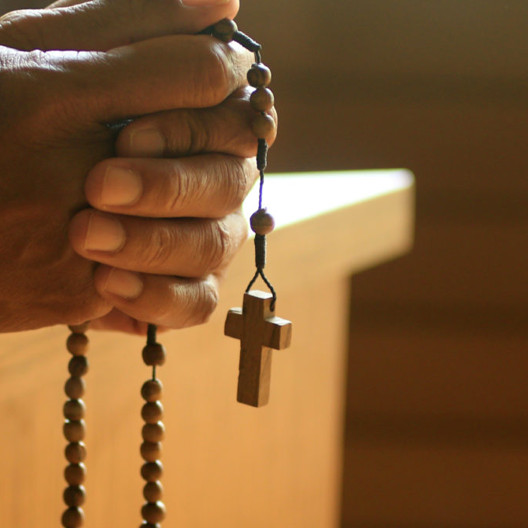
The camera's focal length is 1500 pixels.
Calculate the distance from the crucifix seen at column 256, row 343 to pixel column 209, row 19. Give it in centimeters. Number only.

9.9

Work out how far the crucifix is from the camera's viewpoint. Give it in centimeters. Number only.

45.4

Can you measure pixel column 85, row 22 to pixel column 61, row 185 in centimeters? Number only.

5.3

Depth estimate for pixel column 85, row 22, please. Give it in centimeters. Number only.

44.7

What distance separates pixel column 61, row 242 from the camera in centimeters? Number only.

43.8

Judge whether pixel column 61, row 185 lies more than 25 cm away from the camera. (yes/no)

Yes

